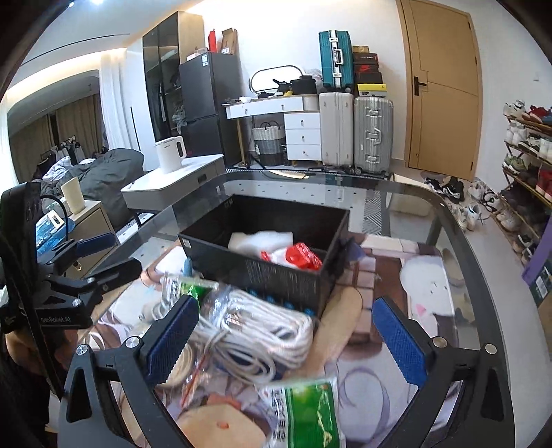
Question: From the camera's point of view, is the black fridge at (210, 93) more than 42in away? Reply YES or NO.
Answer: YES

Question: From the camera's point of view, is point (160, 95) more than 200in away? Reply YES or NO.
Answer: NO

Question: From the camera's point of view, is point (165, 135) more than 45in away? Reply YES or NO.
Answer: YES

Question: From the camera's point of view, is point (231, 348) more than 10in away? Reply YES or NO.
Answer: NO

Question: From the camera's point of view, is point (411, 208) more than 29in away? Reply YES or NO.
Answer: NO

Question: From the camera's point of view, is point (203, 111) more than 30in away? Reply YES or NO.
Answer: YES

